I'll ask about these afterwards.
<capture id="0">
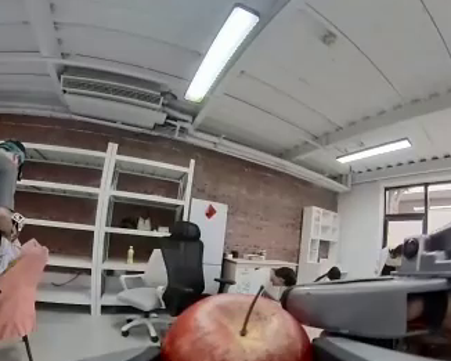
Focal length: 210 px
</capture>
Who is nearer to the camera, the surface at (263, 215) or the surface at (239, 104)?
The surface at (239, 104).
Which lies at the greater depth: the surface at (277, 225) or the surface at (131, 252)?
The surface at (277, 225).
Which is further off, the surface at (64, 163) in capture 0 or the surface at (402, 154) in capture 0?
The surface at (402, 154) in capture 0.
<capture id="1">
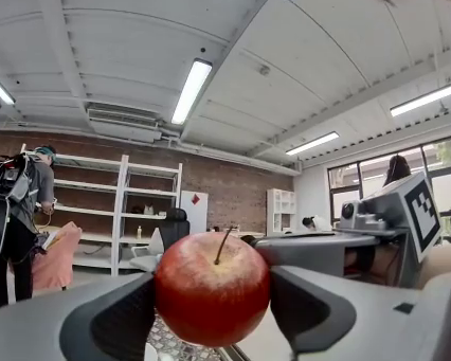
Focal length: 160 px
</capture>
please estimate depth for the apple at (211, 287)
0.3 ft.
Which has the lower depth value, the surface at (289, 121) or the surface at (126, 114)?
The surface at (126, 114).
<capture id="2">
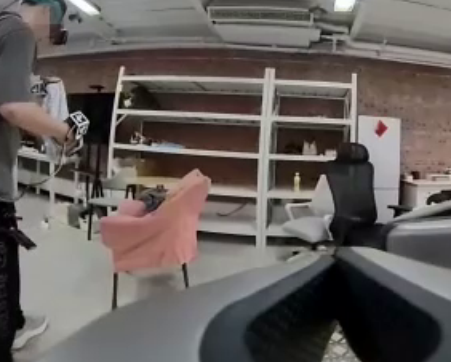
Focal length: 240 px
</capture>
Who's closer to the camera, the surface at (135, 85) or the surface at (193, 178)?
The surface at (193, 178).
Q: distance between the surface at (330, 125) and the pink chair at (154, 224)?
6.5 ft.
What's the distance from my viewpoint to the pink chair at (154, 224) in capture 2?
4.7 ft.
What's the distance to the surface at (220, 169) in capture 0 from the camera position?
11.1 ft.
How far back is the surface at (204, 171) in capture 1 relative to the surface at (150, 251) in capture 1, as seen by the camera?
4.9 ft.
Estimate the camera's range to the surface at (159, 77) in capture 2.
8.9 ft.
